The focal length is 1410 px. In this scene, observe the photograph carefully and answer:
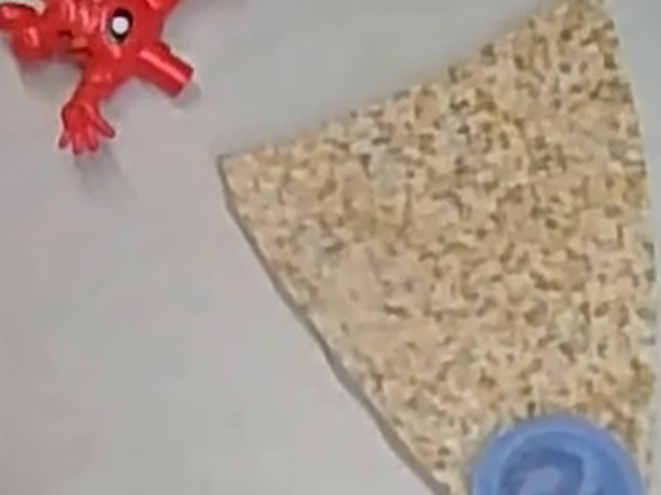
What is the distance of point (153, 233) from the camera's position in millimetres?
264

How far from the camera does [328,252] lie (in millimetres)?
263

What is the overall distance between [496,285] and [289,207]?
0.135 feet

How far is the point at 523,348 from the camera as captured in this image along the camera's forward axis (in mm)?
264

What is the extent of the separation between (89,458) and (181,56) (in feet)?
0.259

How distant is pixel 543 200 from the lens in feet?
0.892

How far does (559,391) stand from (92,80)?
0.104 metres

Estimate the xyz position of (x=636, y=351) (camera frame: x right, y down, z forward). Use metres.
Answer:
(0.057, 0.019, 0.267)

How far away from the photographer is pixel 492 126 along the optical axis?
0.902ft

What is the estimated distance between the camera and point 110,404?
25.3 centimetres

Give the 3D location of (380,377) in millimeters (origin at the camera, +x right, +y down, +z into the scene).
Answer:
(9, 24, 259)

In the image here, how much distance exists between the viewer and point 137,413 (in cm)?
25.4

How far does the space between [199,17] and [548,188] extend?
0.251 feet

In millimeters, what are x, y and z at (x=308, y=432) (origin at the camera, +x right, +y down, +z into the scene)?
(-4, 34, 258)

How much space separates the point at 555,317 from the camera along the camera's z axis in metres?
0.266

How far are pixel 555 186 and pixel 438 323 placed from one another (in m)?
0.036

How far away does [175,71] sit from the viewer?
27.1 centimetres

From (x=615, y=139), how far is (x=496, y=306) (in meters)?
0.042
